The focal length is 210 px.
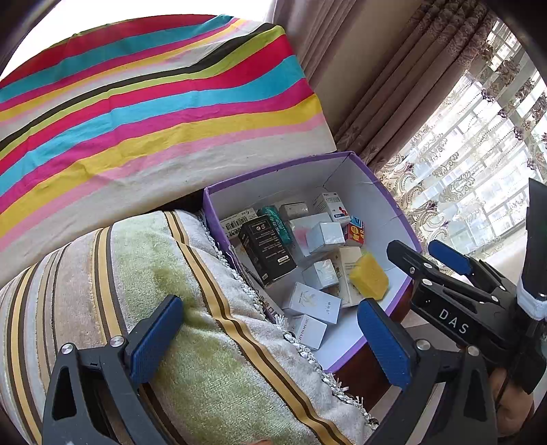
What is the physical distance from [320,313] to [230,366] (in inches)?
8.90

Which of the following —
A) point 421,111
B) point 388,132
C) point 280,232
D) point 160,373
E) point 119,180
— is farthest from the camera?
point 388,132

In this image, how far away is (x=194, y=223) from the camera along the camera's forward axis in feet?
0.669

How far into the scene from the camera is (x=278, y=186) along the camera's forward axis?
0.323m

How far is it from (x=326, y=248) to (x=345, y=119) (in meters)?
0.967

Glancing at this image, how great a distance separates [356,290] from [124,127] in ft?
1.409

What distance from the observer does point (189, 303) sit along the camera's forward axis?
0.335ft

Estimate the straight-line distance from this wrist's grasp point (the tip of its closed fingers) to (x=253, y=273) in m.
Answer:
0.159

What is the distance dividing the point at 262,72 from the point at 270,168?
0.277 m

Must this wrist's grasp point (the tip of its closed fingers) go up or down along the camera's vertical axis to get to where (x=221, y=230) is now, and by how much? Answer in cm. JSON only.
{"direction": "up", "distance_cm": 4.1}

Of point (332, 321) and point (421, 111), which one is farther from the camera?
point (421, 111)

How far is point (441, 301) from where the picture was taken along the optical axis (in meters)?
0.083

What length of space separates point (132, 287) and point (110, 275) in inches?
0.78

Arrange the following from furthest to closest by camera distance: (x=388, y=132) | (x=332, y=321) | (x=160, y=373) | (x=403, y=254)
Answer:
(x=388, y=132) > (x=332, y=321) > (x=403, y=254) > (x=160, y=373)

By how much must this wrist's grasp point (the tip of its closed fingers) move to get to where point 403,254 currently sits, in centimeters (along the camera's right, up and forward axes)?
(10.5, 2.1, 1.0)

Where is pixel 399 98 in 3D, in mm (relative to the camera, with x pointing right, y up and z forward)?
(531, 567, 607)

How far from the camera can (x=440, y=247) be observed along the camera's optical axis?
6.53 inches

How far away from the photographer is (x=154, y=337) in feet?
0.228

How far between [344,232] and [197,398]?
1.230 feet

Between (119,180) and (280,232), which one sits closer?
(119,180)

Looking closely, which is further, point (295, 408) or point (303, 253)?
point (303, 253)

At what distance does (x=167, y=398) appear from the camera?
0.199 feet

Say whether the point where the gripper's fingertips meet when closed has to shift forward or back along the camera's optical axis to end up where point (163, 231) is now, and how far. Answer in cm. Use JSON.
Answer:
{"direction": "forward", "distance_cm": 2.1}

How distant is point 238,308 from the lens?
0.400ft

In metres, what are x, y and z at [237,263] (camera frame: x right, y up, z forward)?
(-0.030, -0.025, 0.193)

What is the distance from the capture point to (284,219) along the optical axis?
1.169 ft

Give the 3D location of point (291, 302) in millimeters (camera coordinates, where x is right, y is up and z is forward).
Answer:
(29, -88, 276)
